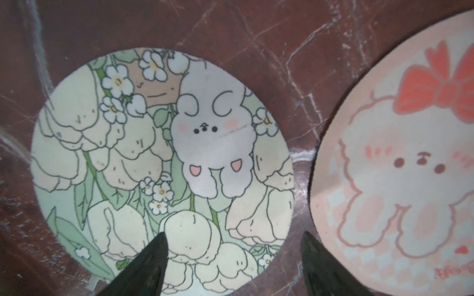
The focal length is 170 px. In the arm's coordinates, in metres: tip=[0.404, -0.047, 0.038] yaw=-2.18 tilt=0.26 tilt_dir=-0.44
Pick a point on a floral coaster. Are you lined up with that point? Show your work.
Floral coaster: at (115, 167)
Going straight down, the gripper lands at: (235, 216)
Gap right in the image ≈ -0.081 m
Gap up in the image ≈ 0.032 m
Image right, in the arm's axes = (cos(yaw), sin(yaw)) = (cos(-2.18), sin(-2.18)) = (-0.572, -0.820)
Image up, in the arm's axes = (-sin(yaw), cos(yaw)) = (0.820, -0.572)
Move = gap right × image right + gap up × image up = -0.081 × (-0.572, -0.820) + 0.032 × (0.820, -0.572) = (0.073, 0.048) m
Target = tip + move = (0.404, -0.047) + (0.073, 0.048) = (0.477, 0.001) m
Distance to move = √(0.073² + 0.048²) = 0.087 m
Lined up (within 0.02 m)? 0.087 ≥ 0.02, so no
